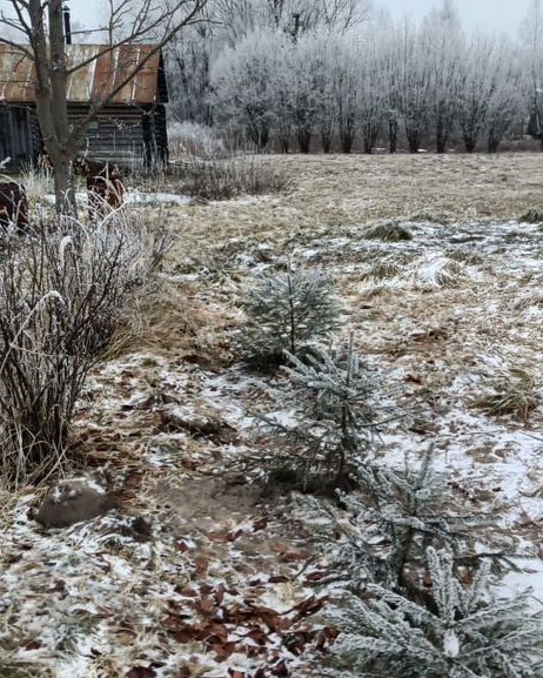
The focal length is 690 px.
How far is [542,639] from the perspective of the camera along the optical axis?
1.61 meters

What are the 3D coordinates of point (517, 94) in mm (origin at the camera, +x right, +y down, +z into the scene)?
(11586, -11512, 31751)

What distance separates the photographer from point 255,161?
51.9 ft

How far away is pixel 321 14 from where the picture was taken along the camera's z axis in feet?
145

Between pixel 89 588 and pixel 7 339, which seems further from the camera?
pixel 7 339

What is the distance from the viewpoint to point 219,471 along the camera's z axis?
3.30m

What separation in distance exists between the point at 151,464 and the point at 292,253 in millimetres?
4917

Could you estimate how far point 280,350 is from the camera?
4.26 meters

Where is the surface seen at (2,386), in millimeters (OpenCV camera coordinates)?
(-1155, 202, 3058)

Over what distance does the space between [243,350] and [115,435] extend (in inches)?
46.3

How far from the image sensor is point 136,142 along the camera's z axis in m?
19.9

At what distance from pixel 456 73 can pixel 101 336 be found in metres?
31.7

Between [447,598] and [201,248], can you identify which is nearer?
[447,598]

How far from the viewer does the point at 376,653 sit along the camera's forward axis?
5.30 feet

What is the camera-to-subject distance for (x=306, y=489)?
3.14m

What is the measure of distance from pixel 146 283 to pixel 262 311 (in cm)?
133

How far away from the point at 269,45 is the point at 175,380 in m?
32.3

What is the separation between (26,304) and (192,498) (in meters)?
1.10

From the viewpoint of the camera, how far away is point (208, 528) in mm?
2884

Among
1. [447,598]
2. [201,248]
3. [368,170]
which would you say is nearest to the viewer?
[447,598]

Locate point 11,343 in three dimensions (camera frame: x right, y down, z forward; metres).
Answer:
(-1.06, 0.02, 2.88)

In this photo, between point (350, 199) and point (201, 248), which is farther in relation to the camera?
point (350, 199)

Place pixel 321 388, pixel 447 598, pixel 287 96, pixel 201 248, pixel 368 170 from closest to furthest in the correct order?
pixel 447 598 → pixel 321 388 → pixel 201 248 → pixel 368 170 → pixel 287 96
